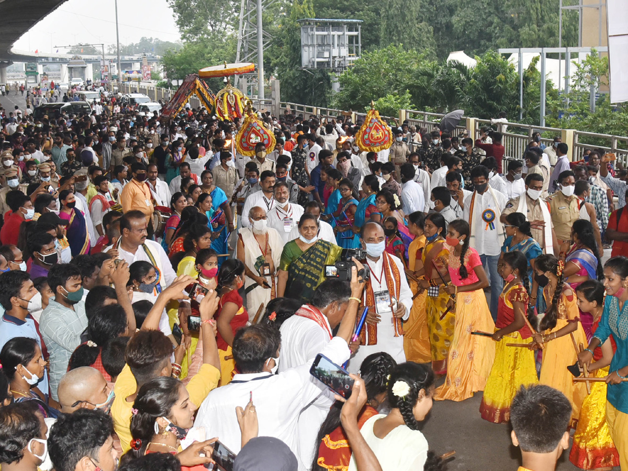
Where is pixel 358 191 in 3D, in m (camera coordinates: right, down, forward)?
(0.71, -0.70, 11.09)

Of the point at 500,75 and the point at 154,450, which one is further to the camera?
the point at 500,75

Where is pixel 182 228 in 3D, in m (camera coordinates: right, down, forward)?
(-1.36, -0.07, 7.23)

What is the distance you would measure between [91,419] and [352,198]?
5.67 m

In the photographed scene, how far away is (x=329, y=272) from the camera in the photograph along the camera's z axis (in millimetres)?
5035

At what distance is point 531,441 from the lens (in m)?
2.99

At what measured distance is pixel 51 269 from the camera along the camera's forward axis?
5152 mm

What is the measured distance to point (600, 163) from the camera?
9.98 m

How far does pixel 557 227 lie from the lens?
26.6 ft

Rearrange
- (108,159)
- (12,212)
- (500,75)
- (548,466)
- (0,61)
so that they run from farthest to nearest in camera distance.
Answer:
(0,61) > (500,75) > (108,159) > (12,212) > (548,466)

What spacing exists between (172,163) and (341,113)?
47.8ft

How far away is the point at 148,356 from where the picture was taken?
3748mm

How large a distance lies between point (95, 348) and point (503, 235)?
5082 millimetres

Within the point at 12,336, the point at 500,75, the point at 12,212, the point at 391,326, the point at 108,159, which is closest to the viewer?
the point at 12,336

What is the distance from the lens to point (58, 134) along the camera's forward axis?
53.1 ft

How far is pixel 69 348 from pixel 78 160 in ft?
33.1

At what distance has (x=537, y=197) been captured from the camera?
7.56 metres

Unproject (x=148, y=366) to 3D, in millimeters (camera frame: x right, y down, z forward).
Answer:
(-885, 700, 3750)

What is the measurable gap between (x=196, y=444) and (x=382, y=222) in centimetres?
450

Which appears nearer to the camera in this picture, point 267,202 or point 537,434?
point 537,434

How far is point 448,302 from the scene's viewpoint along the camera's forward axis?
6.46 m

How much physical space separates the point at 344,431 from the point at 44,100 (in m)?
57.6
